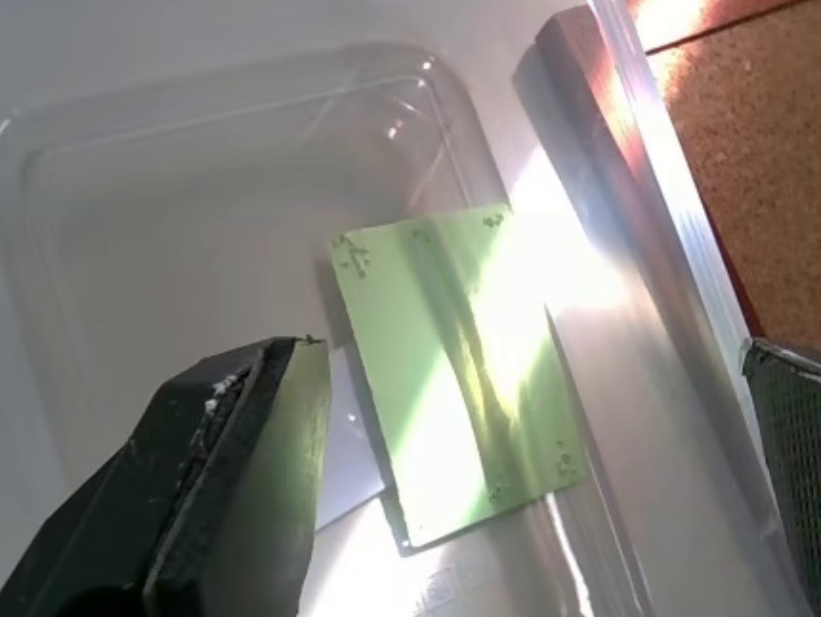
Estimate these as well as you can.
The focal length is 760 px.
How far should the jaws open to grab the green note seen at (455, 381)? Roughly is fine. 5 centimeters
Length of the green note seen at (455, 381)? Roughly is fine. 8 centimeters
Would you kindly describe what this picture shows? A pale green rectangular card with small marks near its corners lies in a clear plastic container, lit by bright patches of light, with dark gripper jaws on either side and a speckled brown surface at the upper right.
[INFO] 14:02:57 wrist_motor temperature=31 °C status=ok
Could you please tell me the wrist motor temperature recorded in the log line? The recorded wrist motor temperature is 31 °C.
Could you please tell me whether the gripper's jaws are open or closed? The gripper's jaws are open, with a wide gap between them.
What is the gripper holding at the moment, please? Nothing at the moment
